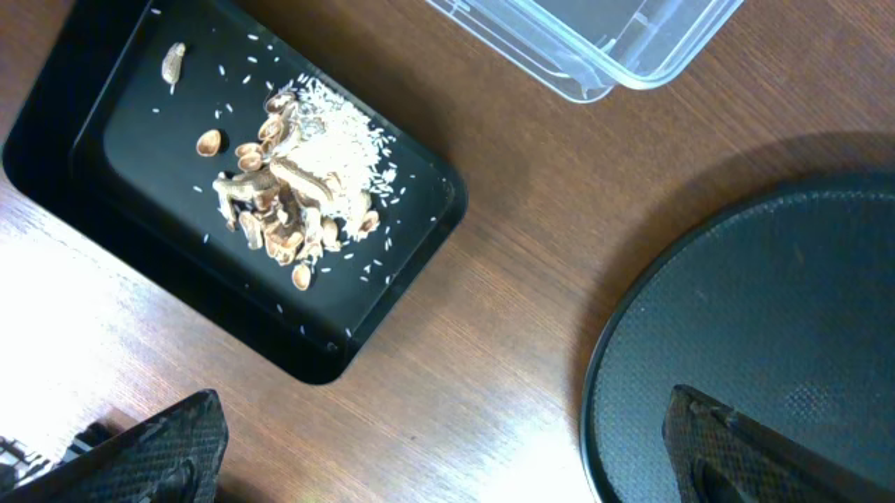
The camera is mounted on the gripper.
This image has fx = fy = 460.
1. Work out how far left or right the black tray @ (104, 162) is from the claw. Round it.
Left: 26 cm
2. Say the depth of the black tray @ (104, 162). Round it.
34 cm
